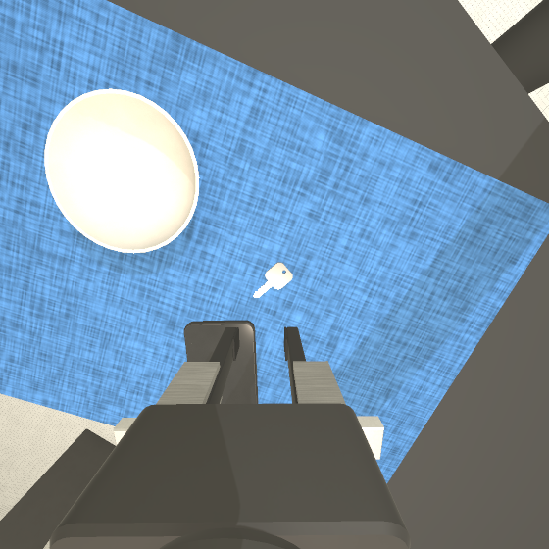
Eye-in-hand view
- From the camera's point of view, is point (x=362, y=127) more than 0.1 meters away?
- Yep.
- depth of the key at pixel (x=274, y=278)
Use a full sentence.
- The depth of the key at pixel (x=274, y=278) is 21.6 centimeters.
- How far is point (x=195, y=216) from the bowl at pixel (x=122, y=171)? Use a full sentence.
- The Euclidean distance from point (x=195, y=216) to the bowl at pixel (x=122, y=171) measures 7.5 centimeters.
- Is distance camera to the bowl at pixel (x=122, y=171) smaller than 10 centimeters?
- Nope.
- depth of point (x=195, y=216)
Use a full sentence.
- From the viewpoint of this photo, point (x=195, y=216) is 20.6 centimeters away.
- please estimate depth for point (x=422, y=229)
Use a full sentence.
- Relative to the camera, point (x=422, y=229) sits at a depth of 21.1 centimeters.
